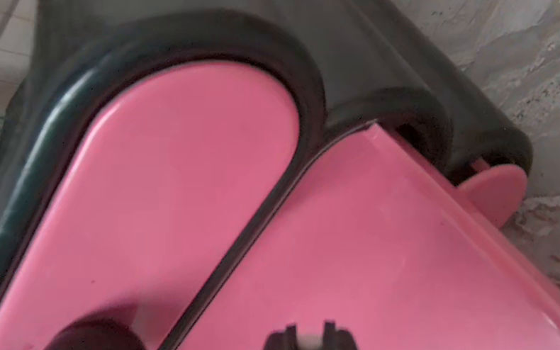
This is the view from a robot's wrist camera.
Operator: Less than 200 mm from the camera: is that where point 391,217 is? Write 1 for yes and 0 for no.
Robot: 1
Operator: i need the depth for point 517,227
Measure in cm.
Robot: 20 cm.
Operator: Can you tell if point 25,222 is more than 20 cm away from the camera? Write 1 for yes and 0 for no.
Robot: 0
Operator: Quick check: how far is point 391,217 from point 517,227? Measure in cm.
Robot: Close to 9 cm.
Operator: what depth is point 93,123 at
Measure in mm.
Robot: It's roughly 96 mm from the lens.
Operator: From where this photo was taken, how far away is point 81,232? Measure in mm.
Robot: Depth: 114 mm.
